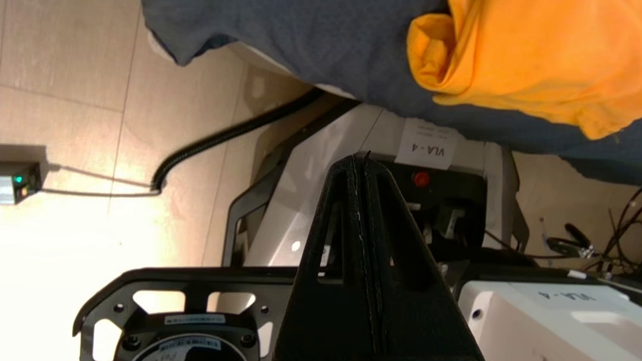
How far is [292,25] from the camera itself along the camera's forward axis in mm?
294

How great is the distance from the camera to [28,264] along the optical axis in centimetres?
82.6

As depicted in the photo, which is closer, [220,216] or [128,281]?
[128,281]

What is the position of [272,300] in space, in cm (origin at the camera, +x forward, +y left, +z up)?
(30.6, 3.9, -9.6)

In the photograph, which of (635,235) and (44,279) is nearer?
(44,279)

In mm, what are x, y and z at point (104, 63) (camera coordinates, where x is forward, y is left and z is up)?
(773, 436, 237)

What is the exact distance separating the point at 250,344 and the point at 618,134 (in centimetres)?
39.1

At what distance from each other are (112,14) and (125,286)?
0.679m

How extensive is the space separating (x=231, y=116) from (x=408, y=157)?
404mm

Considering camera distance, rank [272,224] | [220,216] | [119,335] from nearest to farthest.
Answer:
[119,335] → [272,224] → [220,216]

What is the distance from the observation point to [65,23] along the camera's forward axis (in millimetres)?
740

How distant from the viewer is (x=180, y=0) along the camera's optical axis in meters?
0.291

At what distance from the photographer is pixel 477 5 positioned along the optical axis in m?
0.245

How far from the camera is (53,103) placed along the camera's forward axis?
2.527 ft

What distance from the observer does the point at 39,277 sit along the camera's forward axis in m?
0.840

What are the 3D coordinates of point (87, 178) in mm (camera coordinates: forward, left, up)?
(814, 496, 5)

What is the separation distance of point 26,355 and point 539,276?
3.512 ft

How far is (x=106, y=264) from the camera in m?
0.869

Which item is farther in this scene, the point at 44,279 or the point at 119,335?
the point at 44,279

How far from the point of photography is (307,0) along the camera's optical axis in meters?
0.274

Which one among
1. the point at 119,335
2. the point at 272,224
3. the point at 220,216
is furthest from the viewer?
the point at 220,216

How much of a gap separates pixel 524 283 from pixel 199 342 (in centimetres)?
31.4

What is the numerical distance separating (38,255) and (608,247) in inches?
62.42
